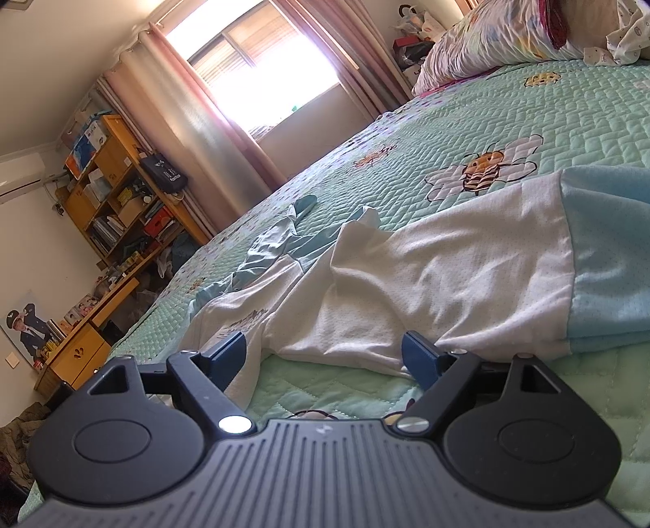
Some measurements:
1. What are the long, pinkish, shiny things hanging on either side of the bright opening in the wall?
Curtains.
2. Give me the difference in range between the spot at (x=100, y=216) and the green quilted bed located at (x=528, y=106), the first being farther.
1.83 m
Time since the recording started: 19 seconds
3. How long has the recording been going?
The recording has been going for 19 seconds.
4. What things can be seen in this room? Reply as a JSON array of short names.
["bed", "quilted cover", "white and light blue garment", "pillow", "window", "curtains", "wooden desk with shelves", "books", "dark bag", "wall poster", "air conditioner", "gripper"]
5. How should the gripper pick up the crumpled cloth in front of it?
Pinch a raised fold and lift gently.
